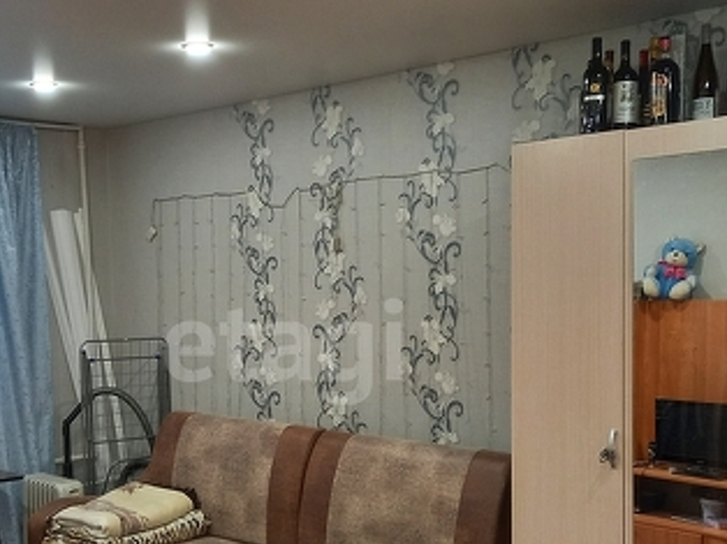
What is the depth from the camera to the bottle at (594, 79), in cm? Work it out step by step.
Edge pixels: (598, 37), (592, 133)
Actual size parallel to the image plane ≈ 30.1 cm
Size in pixels = √((598 − 592)² + (133 − 37)²) = 96 px
Focal length ≈ 1070 px
Distance = focal length × actual size ÷ size in pixels = 1070 × 30.1 ÷ 96 = 335.5 cm
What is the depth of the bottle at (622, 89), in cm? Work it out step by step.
Edge pixels: (624, 39), (624, 128)
Actual size parallel to the image plane ≈ 27.3 cm
Size in pixels = 128 − 39 = 89 px
Distance = focal length × actual size ÷ size in pixels = 1070 × 27.3 ÷ 89 = 328.2 cm
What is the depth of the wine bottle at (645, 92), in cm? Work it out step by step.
Edge pixels: (644, 48), (644, 126)
Actual size parallel to the image plane ≈ 24.2 cm
Size in pixels = 126 − 48 = 78 px
Distance = focal length × actual size ÷ size in pixels = 1070 × 24.2 ÷ 78 = 332.0 cm
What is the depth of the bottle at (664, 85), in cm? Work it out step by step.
Edge pixels: (666, 35), (666, 124)
Actual size parallel to the image plane ≈ 26.2 cm
Size in pixels = 124 − 35 = 89 px
Distance = focal length × actual size ÷ size in pixels = 1070 × 26.2 ÷ 89 = 315.0 cm
